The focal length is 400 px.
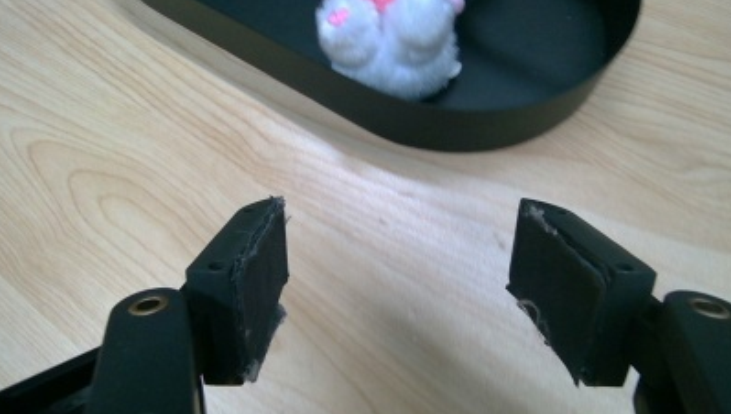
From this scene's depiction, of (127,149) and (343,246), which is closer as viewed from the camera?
(343,246)

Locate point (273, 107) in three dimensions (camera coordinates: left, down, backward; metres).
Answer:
(0.043, -0.047, -0.189)

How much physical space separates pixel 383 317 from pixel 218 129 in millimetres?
114

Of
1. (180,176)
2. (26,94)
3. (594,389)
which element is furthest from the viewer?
(26,94)

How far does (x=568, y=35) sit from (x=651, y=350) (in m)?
0.18

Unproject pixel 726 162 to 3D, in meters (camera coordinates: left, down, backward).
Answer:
(-0.152, -0.019, -0.166)

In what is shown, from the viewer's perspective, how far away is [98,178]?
0.18 m

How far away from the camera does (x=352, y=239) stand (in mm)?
159

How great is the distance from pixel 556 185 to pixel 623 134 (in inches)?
1.67

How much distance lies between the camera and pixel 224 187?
0.17 m

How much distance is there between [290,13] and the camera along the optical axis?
0.21 metres

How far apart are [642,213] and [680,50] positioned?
0.318 ft

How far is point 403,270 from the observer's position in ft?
0.50

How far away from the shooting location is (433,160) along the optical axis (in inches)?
6.80

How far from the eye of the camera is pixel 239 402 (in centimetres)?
13.6

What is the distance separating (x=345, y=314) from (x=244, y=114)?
10.5 centimetres

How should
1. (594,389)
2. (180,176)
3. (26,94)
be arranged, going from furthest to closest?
(26,94) → (180,176) → (594,389)

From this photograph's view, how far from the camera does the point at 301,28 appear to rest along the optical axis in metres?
0.21

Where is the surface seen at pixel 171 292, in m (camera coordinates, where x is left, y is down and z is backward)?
(0.034, 0.015, -0.070)

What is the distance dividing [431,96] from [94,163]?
156mm

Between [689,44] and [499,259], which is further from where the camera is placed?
[689,44]

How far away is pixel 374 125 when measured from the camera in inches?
6.77
